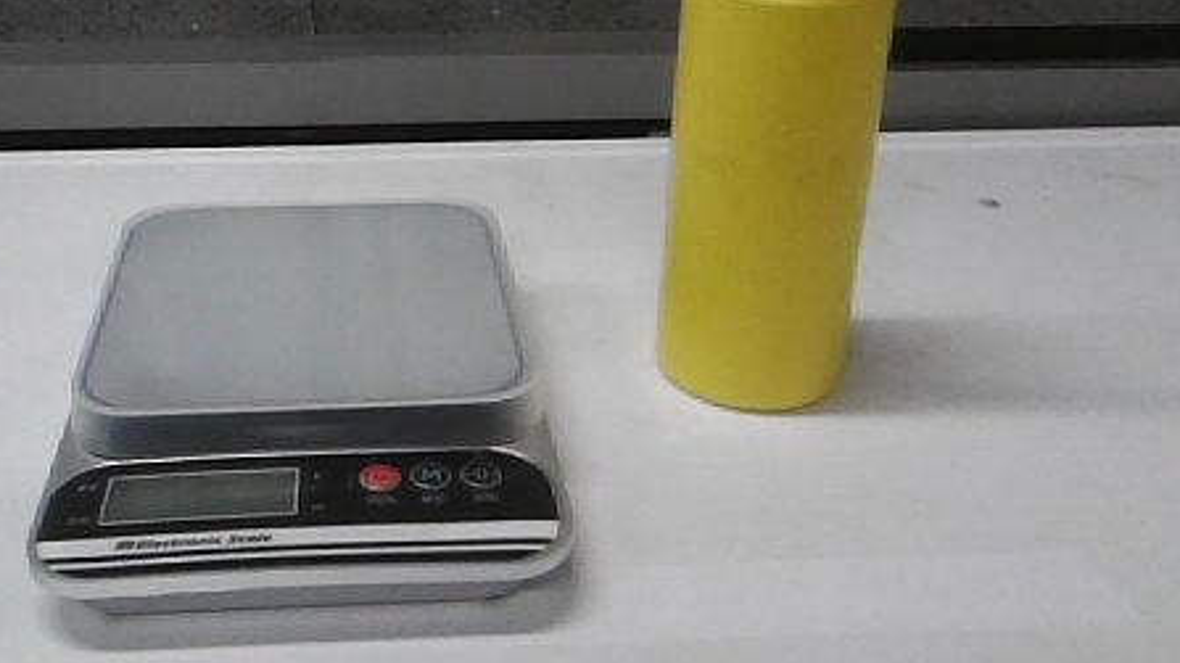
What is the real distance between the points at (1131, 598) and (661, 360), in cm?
16.0
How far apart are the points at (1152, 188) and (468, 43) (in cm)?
32.5
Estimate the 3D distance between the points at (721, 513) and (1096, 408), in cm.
14.4
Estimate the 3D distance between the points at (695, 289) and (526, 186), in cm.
18.8
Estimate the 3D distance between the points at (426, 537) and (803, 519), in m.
0.118
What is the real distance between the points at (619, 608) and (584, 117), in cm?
36.9
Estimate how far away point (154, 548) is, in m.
0.341
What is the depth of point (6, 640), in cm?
33.9
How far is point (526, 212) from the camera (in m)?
0.585
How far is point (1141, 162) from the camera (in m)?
0.618
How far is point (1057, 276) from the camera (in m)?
0.513
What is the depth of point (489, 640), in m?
0.337
